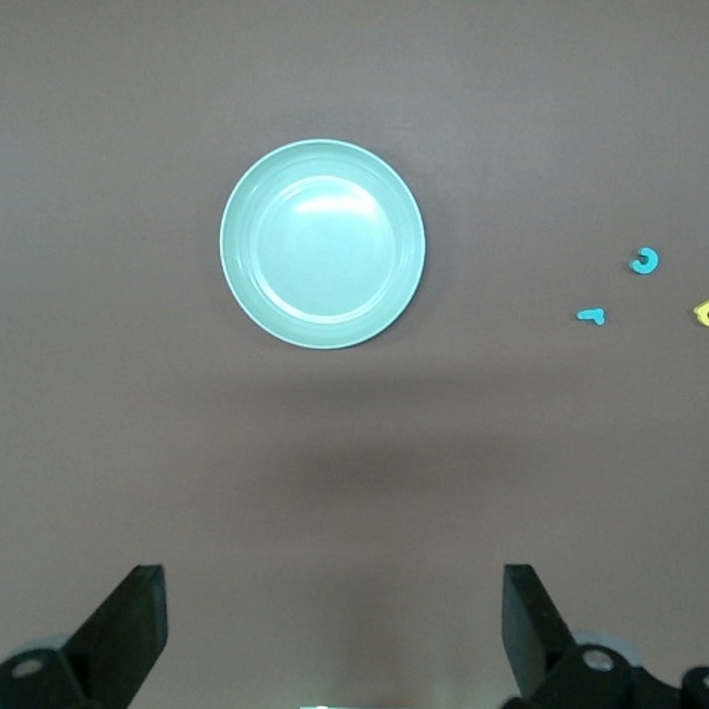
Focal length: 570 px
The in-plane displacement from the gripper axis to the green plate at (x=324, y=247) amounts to 3.8cm to the left and 13.8cm up.
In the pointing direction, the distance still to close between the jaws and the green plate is 41.3cm.
